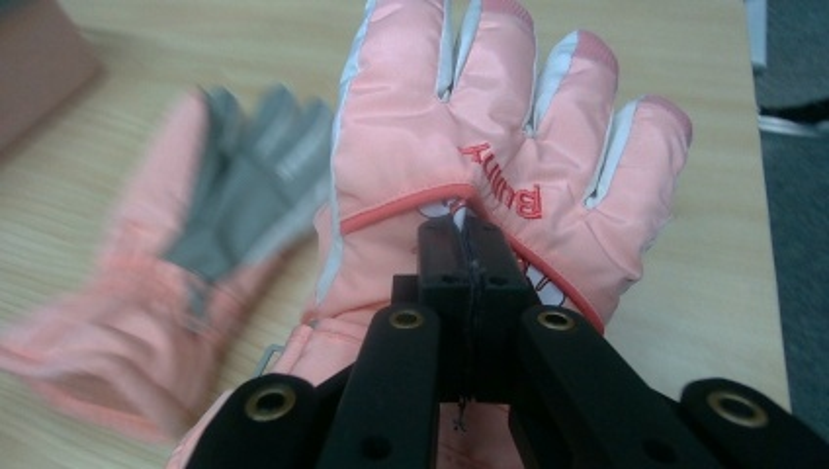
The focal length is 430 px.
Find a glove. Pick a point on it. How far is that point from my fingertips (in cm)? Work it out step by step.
Where the fingertips would meet: at (447, 258), depth ≈ 11.2 cm
Glove: at (116, 352), depth ≈ 16.6 cm
Ahead = object depth - fingertip depth = 16.6 - 11.2 = 5.4 cm
Right of the fingertips ≈ -12.6 cm
Down from the fingertips ≈ 4.0 cm
Straight-line distance = √(ahead² + right² + down²) = √(5.4² + (-12.6)² + 4.0²) = 14.3 cm
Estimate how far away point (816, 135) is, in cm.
98.8
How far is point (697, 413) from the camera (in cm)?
5.4
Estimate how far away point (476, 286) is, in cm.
8.0
